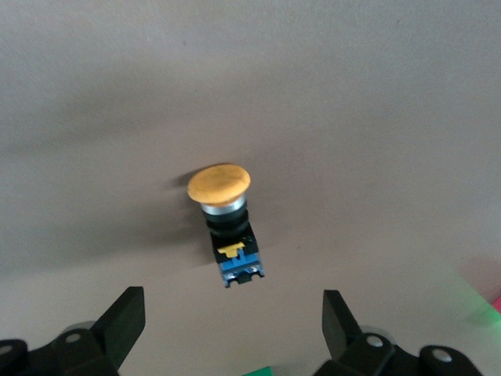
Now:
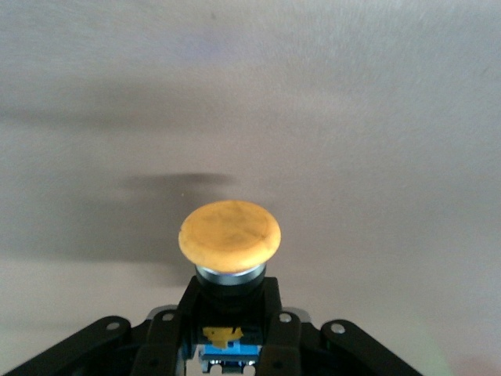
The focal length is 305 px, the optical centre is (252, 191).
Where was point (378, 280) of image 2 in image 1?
[373, 210]
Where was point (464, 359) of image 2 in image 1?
[468, 258]
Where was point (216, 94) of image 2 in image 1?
[201, 98]
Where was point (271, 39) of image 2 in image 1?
[229, 45]
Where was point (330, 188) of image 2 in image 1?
[310, 145]
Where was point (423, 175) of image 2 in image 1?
[379, 113]
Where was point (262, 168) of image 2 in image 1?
[252, 145]
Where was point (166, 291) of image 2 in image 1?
[205, 268]
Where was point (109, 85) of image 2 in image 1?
[121, 115]
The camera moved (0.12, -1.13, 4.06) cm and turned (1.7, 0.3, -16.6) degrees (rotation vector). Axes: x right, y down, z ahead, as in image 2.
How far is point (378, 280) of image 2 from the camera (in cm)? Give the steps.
In image 1: (373, 210)
Lens distortion: small
Corrected for the turn = (373, 210) rotated by (-1.7, -0.3, 16.6) degrees = (360, 253)
Disparity in y = 253 − 280 = -27 px
Pixels from centre = 253 − 191 = 62 px
Depth = (focal length × move down − pixels from centre × move ahead) ÷ disparity = (305 × (-1.13) − 62 × 4.06) ÷ (-27) = (-344.65 − 251.72) ÷ (-27) = -596.37 ÷ (-27) = 22.1 cm
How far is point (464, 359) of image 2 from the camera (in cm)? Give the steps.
In image 1: (468, 258)
Lens distortion: small
Corrected for the turn = (468, 258) rotated by (-1.7, -0.3, 16.6) degrees = (438, 326)
Disparity in y = 326 − 359 = -33 px
Pixels from centre = 326 − 191 = 135 px
Depth = (focal length × move down − pixels from centre × move ahead) ÷ disparity = (305 × (-1.13) − 135 × 4.06) ÷ (-33) = (-344.65 − 548.1) ÷ (-33) = -892.75 ÷ (-33) = 27.1 cm
